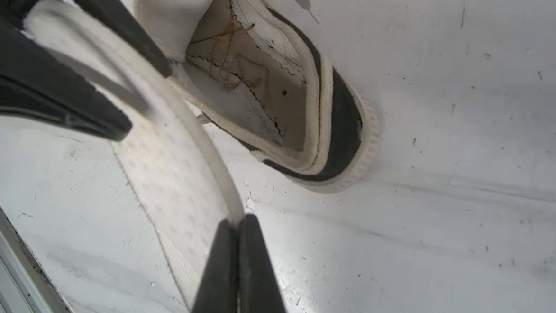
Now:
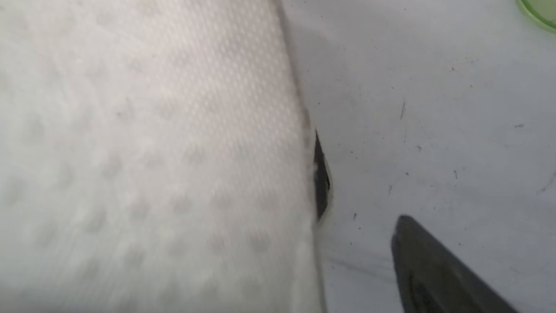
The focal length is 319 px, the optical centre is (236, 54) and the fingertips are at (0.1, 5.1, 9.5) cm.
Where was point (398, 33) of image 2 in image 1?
out of view
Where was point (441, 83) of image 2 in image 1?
out of view
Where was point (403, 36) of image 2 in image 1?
out of view
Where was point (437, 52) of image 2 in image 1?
out of view
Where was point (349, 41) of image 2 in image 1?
out of view
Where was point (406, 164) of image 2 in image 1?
[471, 77]
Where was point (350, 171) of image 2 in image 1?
[403, 98]
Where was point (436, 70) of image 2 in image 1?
out of view
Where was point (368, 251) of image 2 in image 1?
[431, 172]
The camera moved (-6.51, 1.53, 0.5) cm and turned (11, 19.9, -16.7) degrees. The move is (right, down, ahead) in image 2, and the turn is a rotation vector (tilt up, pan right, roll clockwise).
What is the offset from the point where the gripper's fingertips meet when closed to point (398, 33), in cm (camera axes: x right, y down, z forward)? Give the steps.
Match in image 1: out of view, so can't triangulate
Depth ≈ 28.6 cm
Right of the camera = (x − centre x) × depth ÷ focal length = (398 − 236) × 28.6 ÷ 319 = 14.5 cm
Down from the camera = (y − centre y) × depth ÷ focal length = (33 − 54) × 28.6 ÷ 319 = -1.9 cm
From the fingertips = (right, down, depth) − fingertips = (14.5, -1.9, 28.6) − (0.1, 5.1, 9.5) = (14.4, -7.0, 19.1) cm
Is that point where the fingertips would close? no
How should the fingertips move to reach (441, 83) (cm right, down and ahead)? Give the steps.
Match in image 1: out of view, so can't triangulate
Depth ≈ 26.5 cm
Right of the camera ≈ 17.0 cm
Down from the camera ≈ 2.2 cm
From the fingertips = (right, down, depth) − fingertips = (17.0, 2.2, 26.5) − (0.1, 5.1, 9.5) = (16.9, -2.9, 17.0) cm
Is that point where the fingertips would close? no
